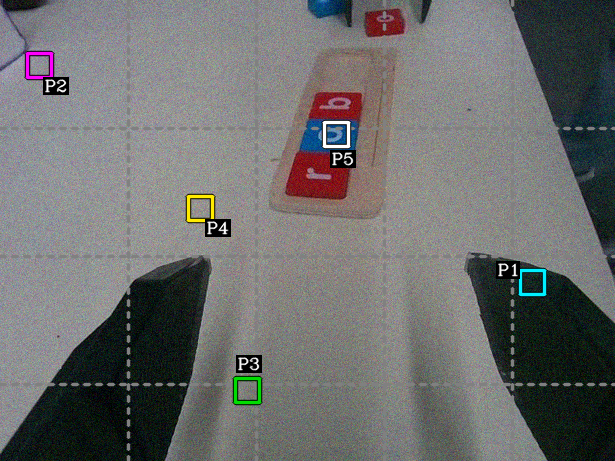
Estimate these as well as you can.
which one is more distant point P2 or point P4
Point P2, I'd say.

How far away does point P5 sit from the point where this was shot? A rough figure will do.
21 cm or so.

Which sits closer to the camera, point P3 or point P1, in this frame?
Point P1 is nearer.

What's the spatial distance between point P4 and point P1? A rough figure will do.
The distance is about 16 cm.

